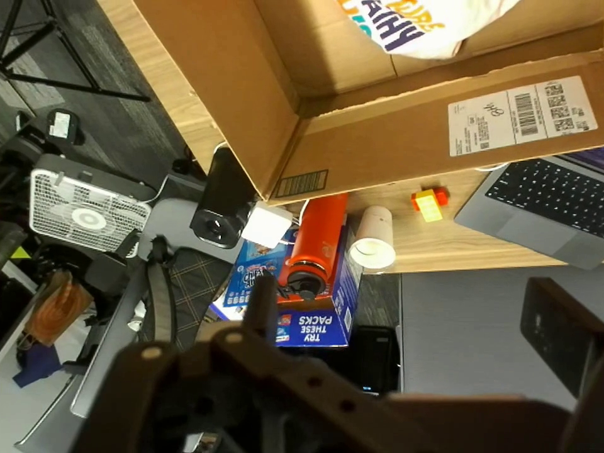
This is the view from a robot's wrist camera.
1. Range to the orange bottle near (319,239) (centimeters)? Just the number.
80.9
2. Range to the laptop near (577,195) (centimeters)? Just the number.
79.6
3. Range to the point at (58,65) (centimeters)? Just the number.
176.2
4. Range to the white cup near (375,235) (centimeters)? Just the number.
86.6
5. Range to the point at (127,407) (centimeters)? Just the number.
9.1
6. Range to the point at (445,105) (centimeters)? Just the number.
60.1
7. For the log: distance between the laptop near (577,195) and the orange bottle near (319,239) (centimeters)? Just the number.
45.8
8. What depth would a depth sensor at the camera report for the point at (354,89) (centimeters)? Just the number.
75.3
